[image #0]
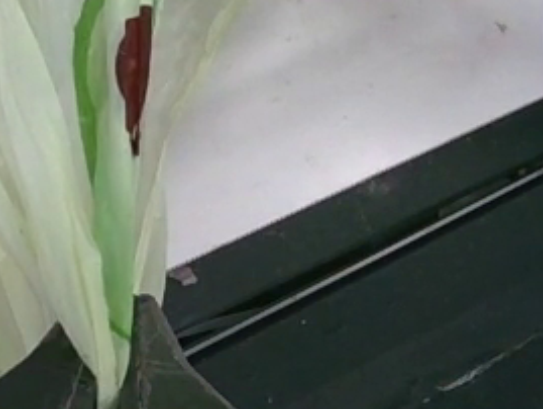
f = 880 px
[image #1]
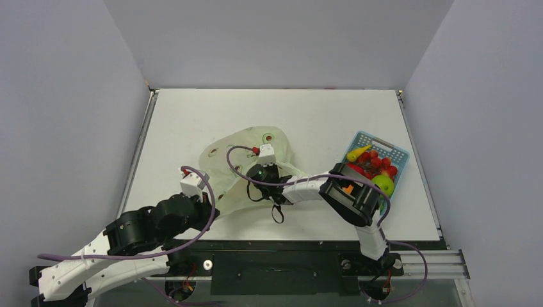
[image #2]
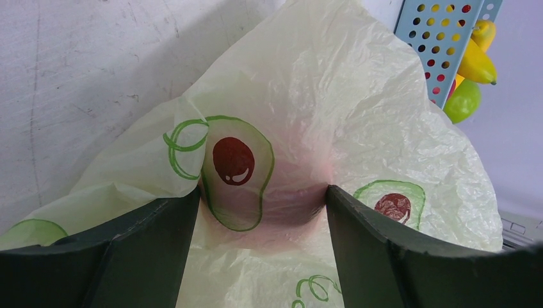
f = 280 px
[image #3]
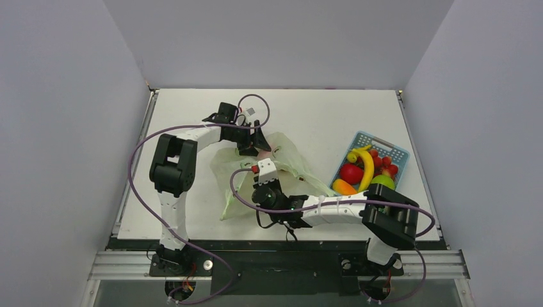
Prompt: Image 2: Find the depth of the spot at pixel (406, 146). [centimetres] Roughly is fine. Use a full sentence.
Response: The z-distance from the camera to the spot at pixel (406, 146) is 15 centimeters.

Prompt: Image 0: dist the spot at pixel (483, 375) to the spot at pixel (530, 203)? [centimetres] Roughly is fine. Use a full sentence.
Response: The estimated distance from the spot at pixel (530, 203) to the spot at pixel (483, 375) is 8 centimeters.

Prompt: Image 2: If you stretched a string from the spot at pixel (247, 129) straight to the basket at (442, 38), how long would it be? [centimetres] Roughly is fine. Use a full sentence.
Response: Measured point to point, the spot at pixel (247, 129) and the basket at (442, 38) are 31 centimeters apart.

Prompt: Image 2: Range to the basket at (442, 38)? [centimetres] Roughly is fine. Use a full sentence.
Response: The camera sees the basket at (442, 38) at a depth of 32 centimeters.

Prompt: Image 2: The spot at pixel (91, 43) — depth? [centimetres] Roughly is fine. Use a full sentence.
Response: The spot at pixel (91, 43) is at a depth of 11 centimeters.

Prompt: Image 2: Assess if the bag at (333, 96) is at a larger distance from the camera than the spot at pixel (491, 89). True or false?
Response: false

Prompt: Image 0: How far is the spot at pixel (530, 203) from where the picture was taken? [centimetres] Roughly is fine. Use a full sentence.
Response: The z-distance from the camera to the spot at pixel (530, 203) is 42 centimeters.

